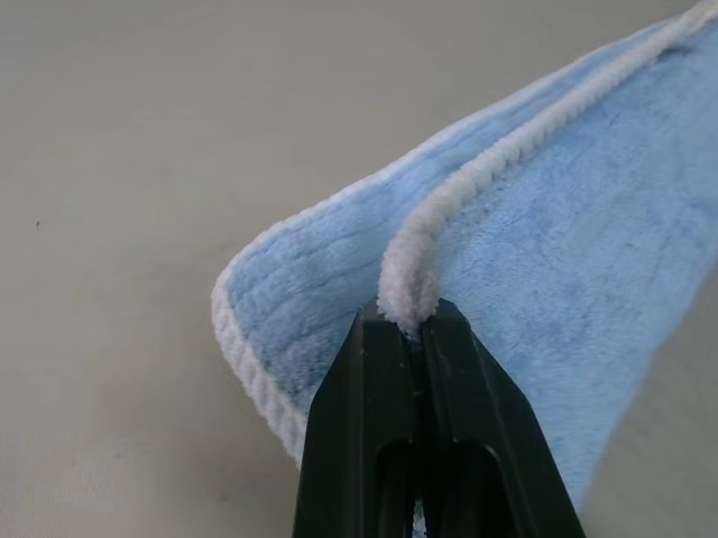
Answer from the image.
(1) What's the depth of the surface at [439, 509] in this frame? In cm, please. Round it. Digits only.
Solution: 6
(2) What's the depth of the surface at [508, 283] in this frame? In cm, please. Round it. Digits only.
Solution: 11
(3) What's the depth of the surface at [528, 464] in this frame? In cm, please. Round it. Digits only.
Solution: 6
(4) What's the depth of the surface at [457, 352] in this frame? In cm, please. Round it. Digits only.
Solution: 7
(5) What's the depth of the surface at [565, 356] in this frame? In cm, please. Round it. Digits only.
Solution: 11
(6) What's the depth of the surface at [465, 402] in this frame? In cm, please. Round it. Digits only.
Solution: 6
(7) Can you tell how far the surface at [525, 441] is from the camera? In cm, please. Round it. Digits only.
Solution: 6
